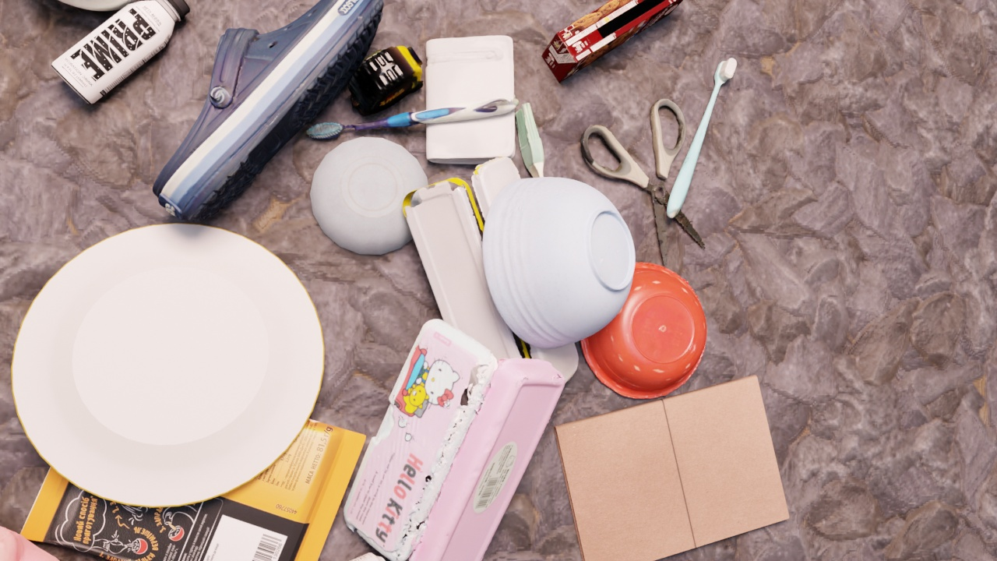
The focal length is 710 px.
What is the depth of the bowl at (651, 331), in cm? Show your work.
Edge pixels: (689, 283), (613, 391)
Real span across the view ≈ 12.2 cm
Span in pixels = √((689 − 613)² + (391 − 283)²) = 132 px
Distance = focal length × real span / span in pixels = 710 × 12.2 / 132 = 65.6 cm
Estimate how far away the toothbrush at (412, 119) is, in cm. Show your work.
Edge pixels: (307, 133), (518, 106)
Real span across the view ≈ 18.7 cm
Span in pixels = √((518 − 307)² + (133 − 106)²) = 213 px
Distance = focal length × real span / span in pixels = 710 × 18.7 / 213 = 62.3 cm
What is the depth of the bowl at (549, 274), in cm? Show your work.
Edge pixels: (558, 177), (558, 347)
Real span across the view ≈ 14.1 cm
Span in pixels = 347 − 177 = 170 px
Distance = focal length × real span / span in pixels = 710 × 14.1 / 170 = 58.9 cm
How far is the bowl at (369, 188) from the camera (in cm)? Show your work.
Edge pixels: (311, 182), (428, 182)
Real span across the view ≈ 10.2 cm
Span in pixels = 428 − 311 = 117 px
Distance = focal length × real span / span in pixels = 710 × 10.2 / 117 = 61.9 cm
